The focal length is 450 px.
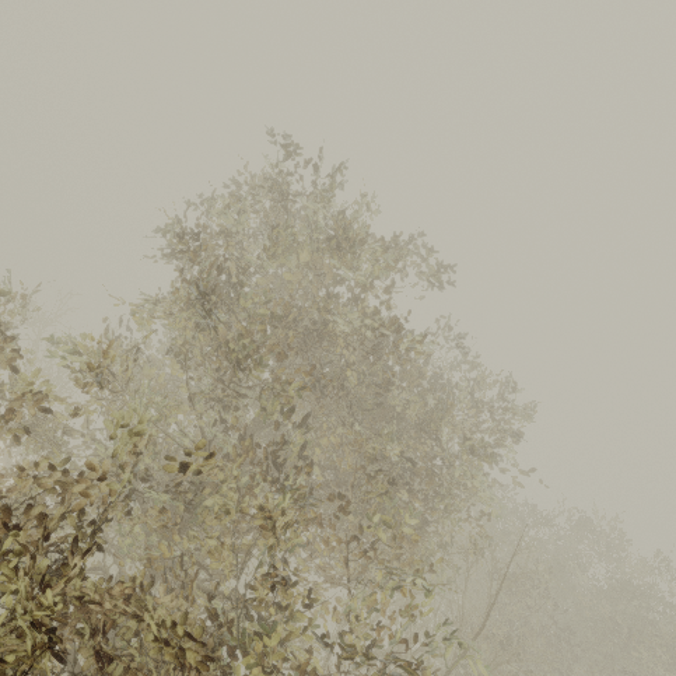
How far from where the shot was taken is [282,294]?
8.50m

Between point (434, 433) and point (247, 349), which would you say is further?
point (434, 433)

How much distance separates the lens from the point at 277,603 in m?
4.38

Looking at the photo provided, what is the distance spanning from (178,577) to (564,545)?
16.9 meters

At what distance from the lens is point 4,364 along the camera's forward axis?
185 inches

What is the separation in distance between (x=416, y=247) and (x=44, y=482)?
6973 mm

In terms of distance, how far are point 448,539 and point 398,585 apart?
4.42m

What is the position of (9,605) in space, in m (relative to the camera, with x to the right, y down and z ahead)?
(-1.68, 1.37, 2.09)

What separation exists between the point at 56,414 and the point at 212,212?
4.44 metres

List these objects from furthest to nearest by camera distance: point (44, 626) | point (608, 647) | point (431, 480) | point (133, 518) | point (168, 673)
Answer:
point (608, 647)
point (431, 480)
point (133, 518)
point (168, 673)
point (44, 626)

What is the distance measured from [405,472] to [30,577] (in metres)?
5.45

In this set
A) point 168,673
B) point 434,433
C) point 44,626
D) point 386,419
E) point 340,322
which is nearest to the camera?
point 44,626

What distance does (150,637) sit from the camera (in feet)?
8.77

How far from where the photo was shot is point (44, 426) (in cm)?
716

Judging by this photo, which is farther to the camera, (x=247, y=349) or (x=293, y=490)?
(x=247, y=349)

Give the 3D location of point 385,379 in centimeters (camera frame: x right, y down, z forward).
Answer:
(72, 67, 681)

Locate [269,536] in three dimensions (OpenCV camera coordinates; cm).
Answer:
(-56, 164, 352)

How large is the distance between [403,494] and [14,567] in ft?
18.4

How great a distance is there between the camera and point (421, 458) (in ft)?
25.3

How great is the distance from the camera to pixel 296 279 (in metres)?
6.16

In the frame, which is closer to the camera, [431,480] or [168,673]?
[168,673]

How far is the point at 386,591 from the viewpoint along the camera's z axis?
4141 mm

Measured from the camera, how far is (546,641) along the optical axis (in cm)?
1326
